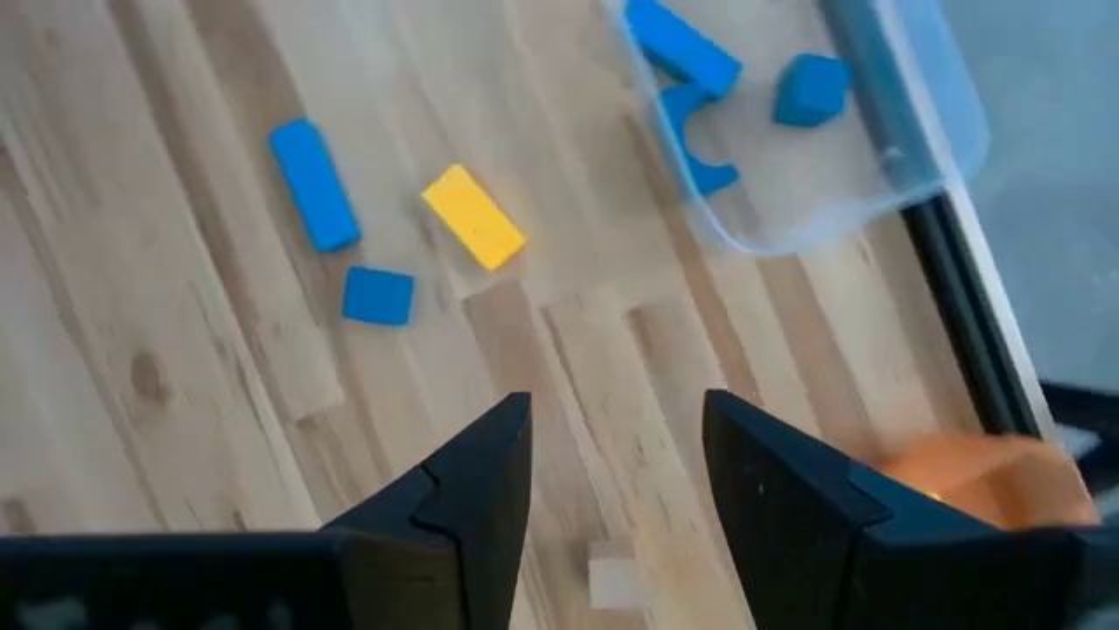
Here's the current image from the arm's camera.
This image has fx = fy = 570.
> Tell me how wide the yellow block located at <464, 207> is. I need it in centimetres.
About 2.8 cm.
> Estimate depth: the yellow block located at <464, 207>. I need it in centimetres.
About 33.4 cm.
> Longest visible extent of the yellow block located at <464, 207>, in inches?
About 2.4 in.
